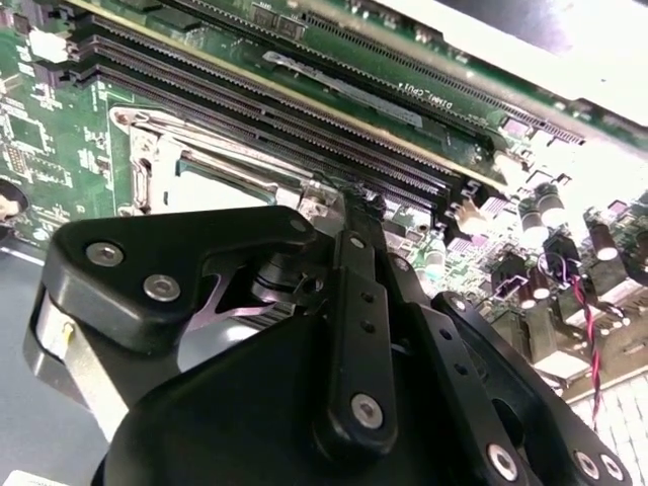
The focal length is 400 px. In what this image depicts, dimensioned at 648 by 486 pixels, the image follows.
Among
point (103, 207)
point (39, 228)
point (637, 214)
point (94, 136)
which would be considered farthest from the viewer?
point (39, 228)

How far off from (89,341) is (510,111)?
0.12 meters

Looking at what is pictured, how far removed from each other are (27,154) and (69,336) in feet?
0.50

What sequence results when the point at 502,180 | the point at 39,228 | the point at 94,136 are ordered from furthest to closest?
the point at 39,228 → the point at 94,136 → the point at 502,180

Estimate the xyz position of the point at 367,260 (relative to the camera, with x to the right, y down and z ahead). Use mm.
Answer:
(13, 6, 116)

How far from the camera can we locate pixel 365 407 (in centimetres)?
6.2

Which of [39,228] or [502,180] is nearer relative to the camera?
[502,180]

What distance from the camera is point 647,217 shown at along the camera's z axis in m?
0.14

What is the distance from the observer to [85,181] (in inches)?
7.34

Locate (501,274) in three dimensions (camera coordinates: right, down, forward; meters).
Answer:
(0.074, 0.014, 0.165)

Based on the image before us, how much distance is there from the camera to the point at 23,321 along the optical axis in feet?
0.69

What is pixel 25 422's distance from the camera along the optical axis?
0.18 meters

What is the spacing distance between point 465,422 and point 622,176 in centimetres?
11.1

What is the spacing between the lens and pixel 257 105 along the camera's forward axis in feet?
0.45

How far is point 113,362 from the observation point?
0.07m

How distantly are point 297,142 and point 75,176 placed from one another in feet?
0.37

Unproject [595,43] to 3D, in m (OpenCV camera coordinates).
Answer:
(0.032, -0.024, 0.047)

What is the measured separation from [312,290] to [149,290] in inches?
1.96

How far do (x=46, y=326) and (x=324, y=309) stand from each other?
55mm

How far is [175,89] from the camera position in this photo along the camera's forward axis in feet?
0.46

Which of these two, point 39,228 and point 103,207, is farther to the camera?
point 39,228

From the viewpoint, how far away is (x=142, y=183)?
171 mm

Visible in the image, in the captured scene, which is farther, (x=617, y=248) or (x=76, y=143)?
(x=76, y=143)
